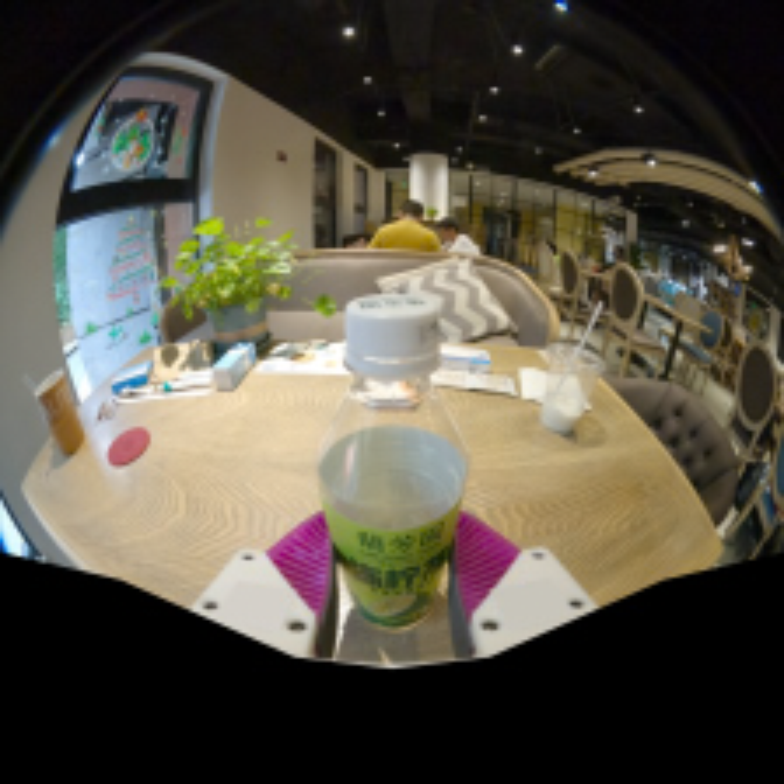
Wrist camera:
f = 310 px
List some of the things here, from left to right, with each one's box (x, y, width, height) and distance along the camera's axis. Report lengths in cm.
1. green potted plant: [161, 217, 175, 129], 48.6 cm
2. blue tissue box: [214, 343, 42, 49], 45.8 cm
3. gray sofa: [270, 248, 290, 98], 147.4 cm
4. zigzag patterned pillow: [378, 259, 133, 84], 125.2 cm
5. white paper: [518, 368, 28, 34], 51.0 cm
6. clear plastic cup: [539, 343, 67, 91], 34.7 cm
7. round back chair: [560, 252, 21, 46], 243.0 cm
8. round back chair: [609, 262, 35, 70], 176.3 cm

